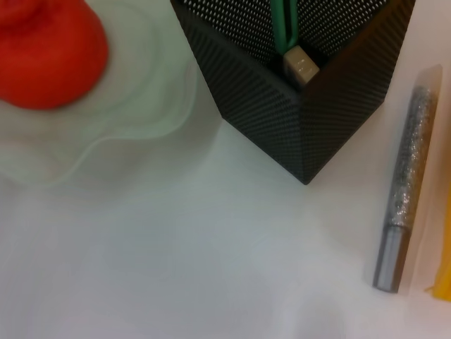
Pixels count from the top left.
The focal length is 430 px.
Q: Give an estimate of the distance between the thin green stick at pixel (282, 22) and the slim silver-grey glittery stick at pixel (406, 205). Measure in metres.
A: About 0.118 metres.
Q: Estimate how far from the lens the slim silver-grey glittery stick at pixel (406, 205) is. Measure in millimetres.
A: About 228 millimetres.
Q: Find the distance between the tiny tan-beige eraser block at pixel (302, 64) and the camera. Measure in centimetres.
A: About 24.8 centimetres.
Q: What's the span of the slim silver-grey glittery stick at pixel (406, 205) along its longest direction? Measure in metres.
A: About 0.135 metres.
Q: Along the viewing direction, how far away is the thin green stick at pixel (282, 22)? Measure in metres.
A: About 0.229 metres.
